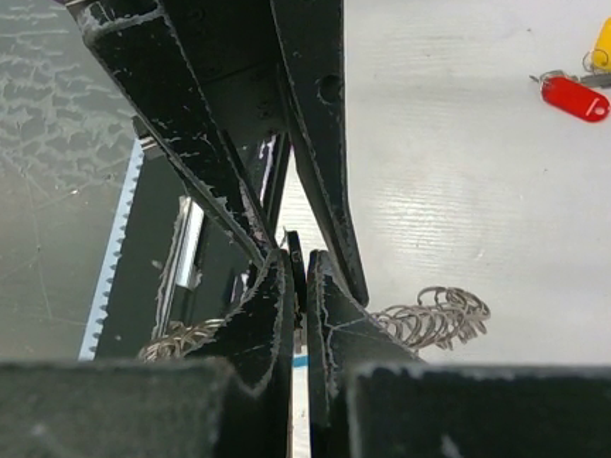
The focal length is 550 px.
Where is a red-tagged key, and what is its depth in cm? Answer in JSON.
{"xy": [560, 91], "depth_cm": 39.9}
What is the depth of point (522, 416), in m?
0.03
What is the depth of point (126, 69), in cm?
13.9
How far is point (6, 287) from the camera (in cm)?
46.4
